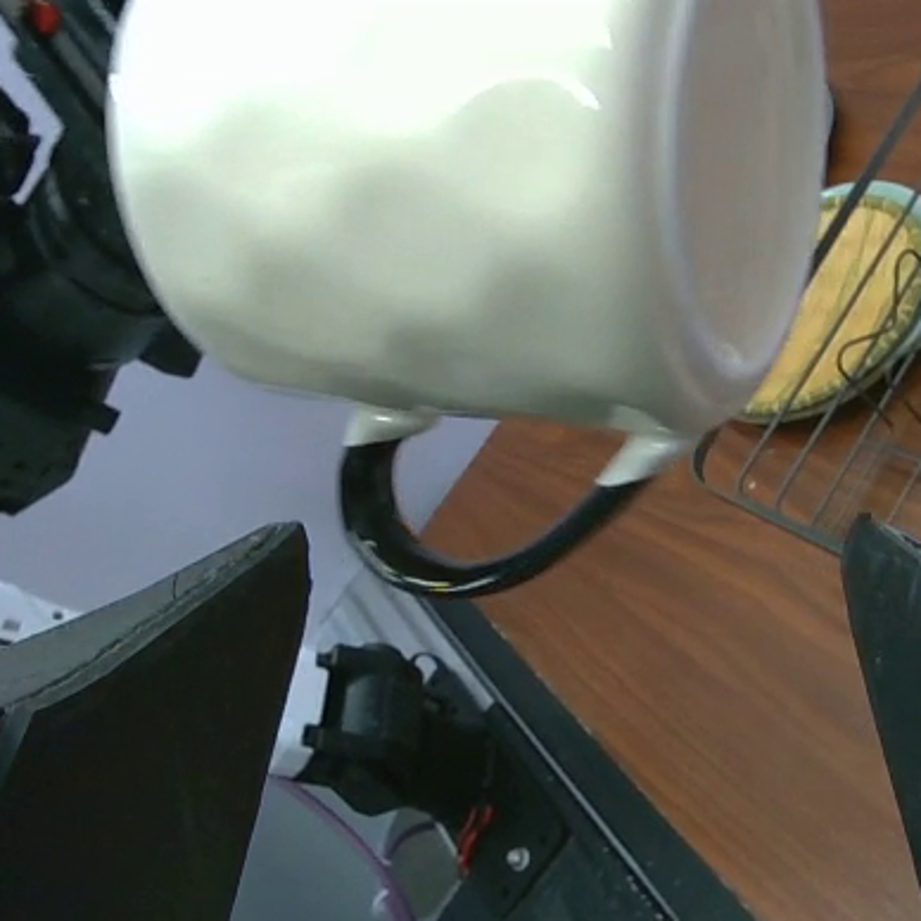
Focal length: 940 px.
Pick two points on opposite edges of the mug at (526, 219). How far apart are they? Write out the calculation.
True size: about 10.7 cm
Edges: (143, 269), (821, 182)
Apparent size = sqrt((821 - 143)^2 + (269 - 182)^2) = 684 px
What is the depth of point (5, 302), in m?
0.274
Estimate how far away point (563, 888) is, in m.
0.554
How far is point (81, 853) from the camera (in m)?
0.082
